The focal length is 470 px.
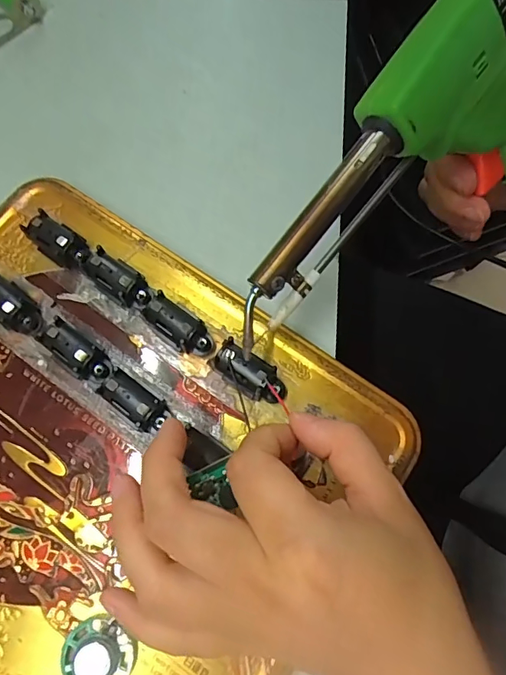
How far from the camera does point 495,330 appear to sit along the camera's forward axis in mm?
455

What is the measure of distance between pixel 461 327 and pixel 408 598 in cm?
36.1

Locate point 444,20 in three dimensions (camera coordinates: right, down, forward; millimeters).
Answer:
(74, -122, 181)

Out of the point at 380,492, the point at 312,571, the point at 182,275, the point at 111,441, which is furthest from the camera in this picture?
the point at 182,275

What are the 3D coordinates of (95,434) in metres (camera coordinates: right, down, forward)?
(-0.070, 0.043, 0.209)

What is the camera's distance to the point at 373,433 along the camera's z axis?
0.687 ft

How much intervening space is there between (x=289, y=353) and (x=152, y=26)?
22.9 centimetres

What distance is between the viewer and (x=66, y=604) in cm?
18.9

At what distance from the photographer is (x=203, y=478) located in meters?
0.179

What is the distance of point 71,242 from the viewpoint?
0.224 metres

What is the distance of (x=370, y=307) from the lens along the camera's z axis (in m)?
0.465

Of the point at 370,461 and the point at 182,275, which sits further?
the point at 182,275

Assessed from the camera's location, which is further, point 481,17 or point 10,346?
point 10,346

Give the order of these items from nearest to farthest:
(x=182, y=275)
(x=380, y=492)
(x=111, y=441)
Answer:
1. (x=380, y=492)
2. (x=111, y=441)
3. (x=182, y=275)

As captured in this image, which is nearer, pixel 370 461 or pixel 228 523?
pixel 228 523

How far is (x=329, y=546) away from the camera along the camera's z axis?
0.463 feet

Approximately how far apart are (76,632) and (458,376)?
396 millimetres

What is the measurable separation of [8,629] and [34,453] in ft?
0.225

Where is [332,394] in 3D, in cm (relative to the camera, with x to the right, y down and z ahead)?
(3.6, 2.6, 21.4)

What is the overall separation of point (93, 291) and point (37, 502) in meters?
0.097

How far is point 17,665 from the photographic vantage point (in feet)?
0.603

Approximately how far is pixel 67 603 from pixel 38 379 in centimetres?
9.5

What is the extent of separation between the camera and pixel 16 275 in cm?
23.3
